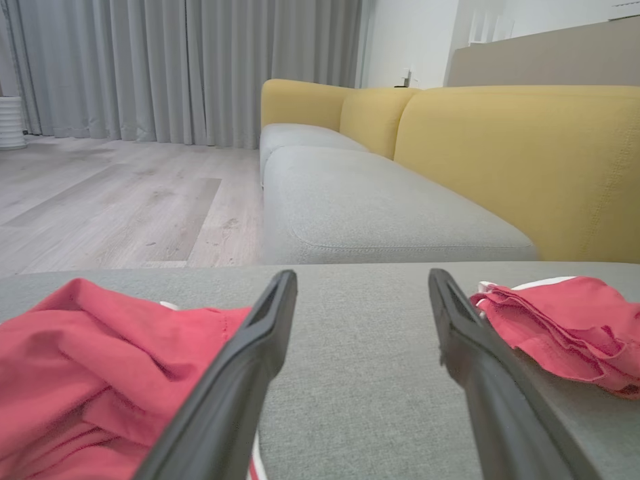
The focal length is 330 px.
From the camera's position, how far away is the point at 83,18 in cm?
295.7

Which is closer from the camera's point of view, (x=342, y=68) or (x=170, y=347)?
(x=170, y=347)

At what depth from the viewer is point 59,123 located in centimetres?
321.2

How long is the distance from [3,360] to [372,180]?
2.835 ft

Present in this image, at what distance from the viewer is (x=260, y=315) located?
8.5 centimetres

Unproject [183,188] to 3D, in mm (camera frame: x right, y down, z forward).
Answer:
(-770, -289, 2006)

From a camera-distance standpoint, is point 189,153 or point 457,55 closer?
point 457,55

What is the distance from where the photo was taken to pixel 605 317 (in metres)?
0.221

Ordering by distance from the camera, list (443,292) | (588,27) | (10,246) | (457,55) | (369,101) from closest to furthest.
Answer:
(443,292), (588,27), (10,246), (457,55), (369,101)

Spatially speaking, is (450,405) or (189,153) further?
(189,153)

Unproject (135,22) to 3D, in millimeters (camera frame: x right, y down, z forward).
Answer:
(-1559, -1853, 3031)

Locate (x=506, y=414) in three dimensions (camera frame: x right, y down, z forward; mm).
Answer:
(35, 33, 56)

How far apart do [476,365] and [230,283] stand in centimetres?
32.8

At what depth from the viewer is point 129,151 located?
2891mm

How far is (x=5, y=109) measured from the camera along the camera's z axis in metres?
2.467

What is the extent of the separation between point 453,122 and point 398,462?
1.163m

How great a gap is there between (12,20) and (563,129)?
13.169ft

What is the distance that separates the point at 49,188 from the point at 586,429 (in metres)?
2.300

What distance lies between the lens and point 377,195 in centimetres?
77.8

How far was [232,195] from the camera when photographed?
76.97 inches

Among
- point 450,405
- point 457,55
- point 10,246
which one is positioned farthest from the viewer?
point 457,55

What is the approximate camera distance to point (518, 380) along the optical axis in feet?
0.200

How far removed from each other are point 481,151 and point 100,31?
3.435 m
